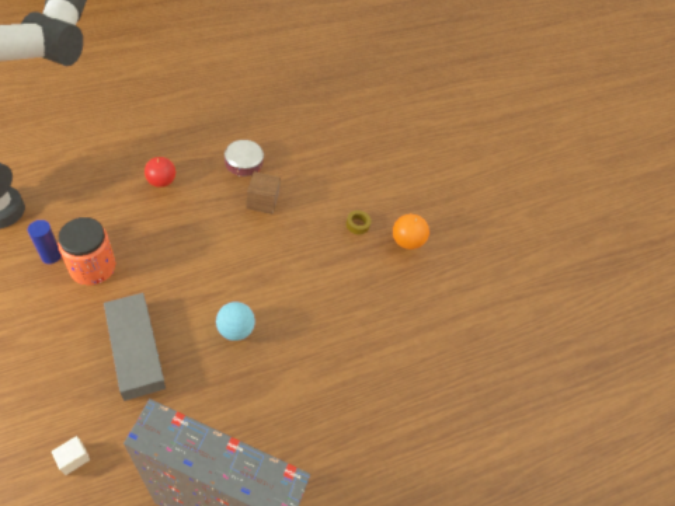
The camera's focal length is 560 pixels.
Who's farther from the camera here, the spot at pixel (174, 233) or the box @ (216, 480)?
The spot at pixel (174, 233) sits farther back.
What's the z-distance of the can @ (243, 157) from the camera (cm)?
I'd estimate 119.6 cm.
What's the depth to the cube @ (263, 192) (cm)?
Depth: 112.0 cm.
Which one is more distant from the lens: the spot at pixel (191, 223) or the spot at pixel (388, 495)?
The spot at pixel (191, 223) is deeper.
